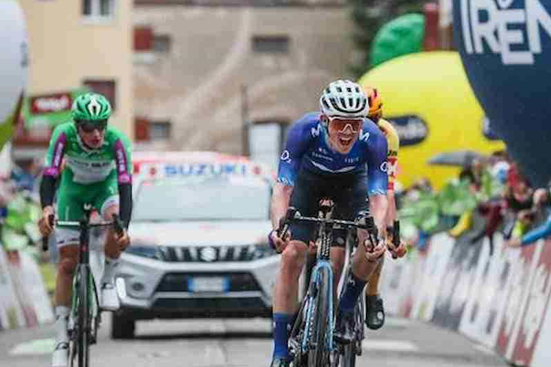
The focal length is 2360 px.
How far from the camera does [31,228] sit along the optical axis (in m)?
32.4

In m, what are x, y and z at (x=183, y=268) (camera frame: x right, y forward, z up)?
(-0.91, 23.21, -0.83)

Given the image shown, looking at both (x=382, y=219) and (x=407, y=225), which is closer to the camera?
(x=382, y=219)

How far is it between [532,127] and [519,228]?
3.02 m

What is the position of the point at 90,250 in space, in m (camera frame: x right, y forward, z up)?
(-1.26, 15.97, -0.46)

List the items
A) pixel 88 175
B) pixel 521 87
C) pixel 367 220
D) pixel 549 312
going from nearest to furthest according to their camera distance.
pixel 367 220 → pixel 88 175 → pixel 549 312 → pixel 521 87

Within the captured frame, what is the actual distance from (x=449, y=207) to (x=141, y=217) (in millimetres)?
7671

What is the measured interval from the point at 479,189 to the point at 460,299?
2465 mm

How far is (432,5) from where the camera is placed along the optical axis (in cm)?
5348

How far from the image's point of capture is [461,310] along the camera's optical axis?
87.8 feet

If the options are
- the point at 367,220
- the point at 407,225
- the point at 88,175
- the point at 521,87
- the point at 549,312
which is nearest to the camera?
the point at 367,220

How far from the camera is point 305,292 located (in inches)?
504

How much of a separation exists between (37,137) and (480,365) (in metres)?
60.8

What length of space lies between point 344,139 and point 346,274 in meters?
1.11

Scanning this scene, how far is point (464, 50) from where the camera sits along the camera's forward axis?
86.4 feet

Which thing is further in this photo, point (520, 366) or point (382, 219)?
point (520, 366)

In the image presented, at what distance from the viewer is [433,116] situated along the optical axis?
143ft

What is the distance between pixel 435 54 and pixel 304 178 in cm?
3383

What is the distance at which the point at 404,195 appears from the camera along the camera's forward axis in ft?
149

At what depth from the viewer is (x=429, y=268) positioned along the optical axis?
104 ft

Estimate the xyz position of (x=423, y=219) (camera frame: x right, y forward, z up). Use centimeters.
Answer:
(216, 3429, -52)

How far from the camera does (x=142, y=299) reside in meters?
23.1
